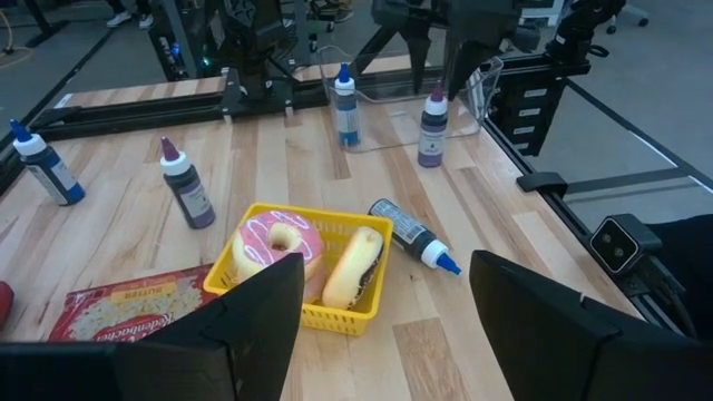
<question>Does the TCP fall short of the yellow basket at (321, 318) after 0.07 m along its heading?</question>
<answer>yes</answer>
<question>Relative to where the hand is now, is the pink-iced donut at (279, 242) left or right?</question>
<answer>Hmm, left.</answer>
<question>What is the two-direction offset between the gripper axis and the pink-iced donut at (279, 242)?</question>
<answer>Move 3.4 in left and 3.8 in down.</answer>
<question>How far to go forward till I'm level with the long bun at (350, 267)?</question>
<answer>6.6 in along the approach axis.</answer>
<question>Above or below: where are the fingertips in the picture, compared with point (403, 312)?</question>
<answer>The fingertips appear above point (403, 312) in the picture.</answer>
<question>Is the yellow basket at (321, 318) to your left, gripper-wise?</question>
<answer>yes</answer>
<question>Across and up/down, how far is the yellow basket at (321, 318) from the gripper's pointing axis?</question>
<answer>Go 1.7 in left and 5.5 in down.</answer>
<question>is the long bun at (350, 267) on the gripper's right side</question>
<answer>no</answer>
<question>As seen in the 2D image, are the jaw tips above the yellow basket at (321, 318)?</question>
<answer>Yes.</answer>
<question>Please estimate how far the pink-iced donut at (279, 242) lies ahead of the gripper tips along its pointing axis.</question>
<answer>About 8.5 in along the axis.</answer>
